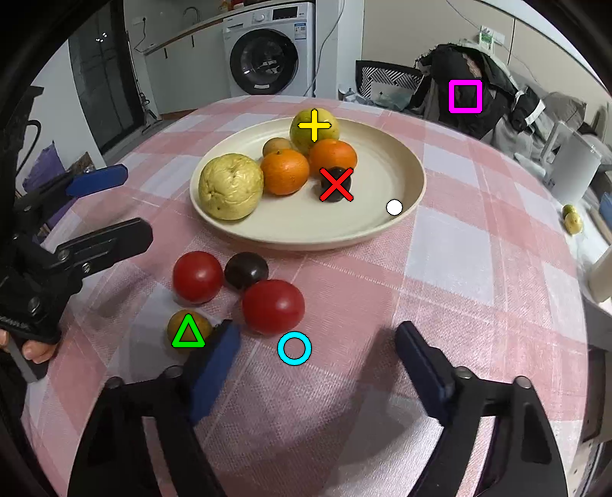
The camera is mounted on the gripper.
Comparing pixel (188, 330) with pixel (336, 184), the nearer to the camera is pixel (188, 330).
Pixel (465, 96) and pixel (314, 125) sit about 93.0 centimeters from each other.
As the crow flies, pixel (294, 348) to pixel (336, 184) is 12.1 centimeters.
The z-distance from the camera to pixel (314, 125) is 18.7 centimeters.
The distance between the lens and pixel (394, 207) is 18.0 centimeters.
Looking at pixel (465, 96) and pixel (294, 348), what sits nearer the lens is pixel (294, 348).
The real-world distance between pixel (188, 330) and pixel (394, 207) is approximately 17.0 centimeters.
